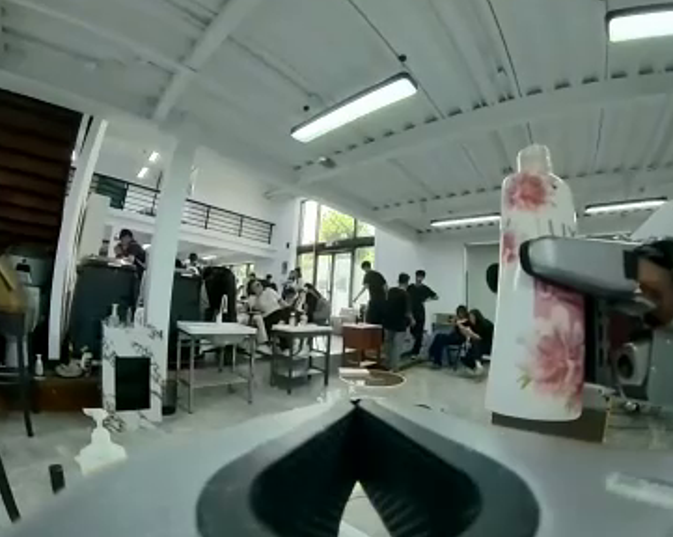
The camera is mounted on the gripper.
Would you say point (336, 71) or the bottle at (537, 288) is farther from the camera? Point (336, 71).
From the camera, how far is point (207, 110)? In feet, please. About 8.0ft.
camera to point (543, 247) distance pls
In feet, please. About 0.5ft.
Depth reading at point (329, 390)? In feet, please. About 11.1ft.
